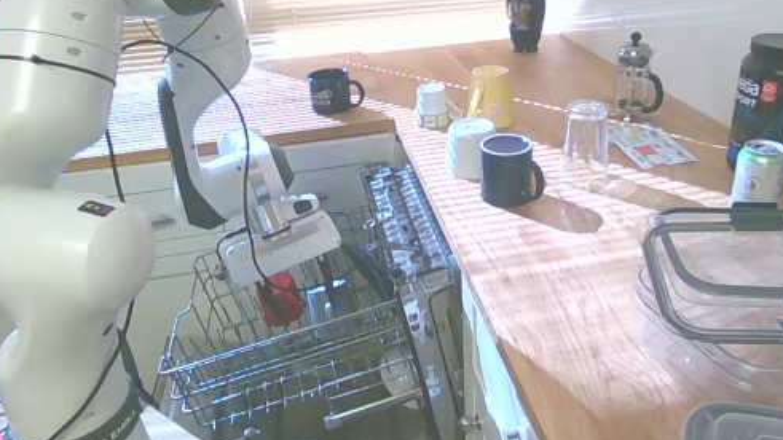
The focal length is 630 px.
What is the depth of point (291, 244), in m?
1.097
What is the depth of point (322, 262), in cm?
111.7
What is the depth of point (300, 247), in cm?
110.1
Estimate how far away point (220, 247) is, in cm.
108.8
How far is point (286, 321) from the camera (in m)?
1.107
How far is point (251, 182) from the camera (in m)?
0.983
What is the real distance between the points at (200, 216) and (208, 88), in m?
0.211
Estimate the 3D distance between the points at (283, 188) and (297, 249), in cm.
15.4
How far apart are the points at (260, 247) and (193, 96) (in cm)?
34.4
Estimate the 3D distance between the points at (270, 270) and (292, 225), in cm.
8.6
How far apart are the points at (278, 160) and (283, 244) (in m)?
0.188
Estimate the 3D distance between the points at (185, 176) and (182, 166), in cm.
1.8
